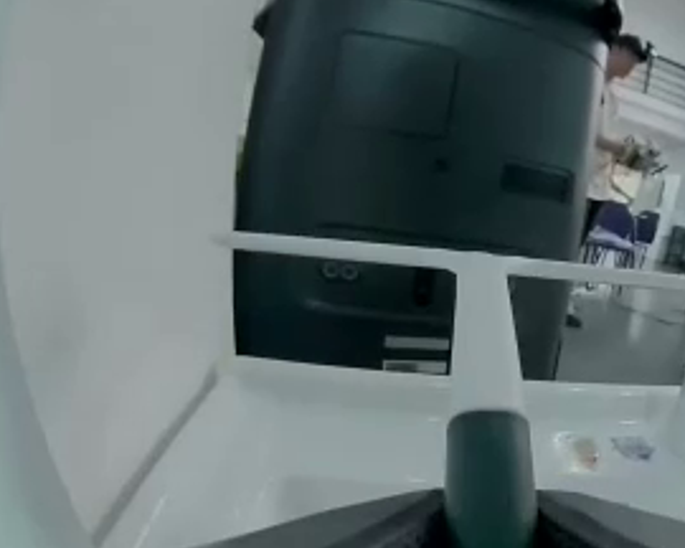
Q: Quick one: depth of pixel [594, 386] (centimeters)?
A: Looks like 31.0 cm.
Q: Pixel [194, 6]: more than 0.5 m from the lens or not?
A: nope
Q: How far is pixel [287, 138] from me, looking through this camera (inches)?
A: It's 20.0 in away.
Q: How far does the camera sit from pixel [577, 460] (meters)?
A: 0.250 m from the camera.
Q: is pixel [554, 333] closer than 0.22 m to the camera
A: nope
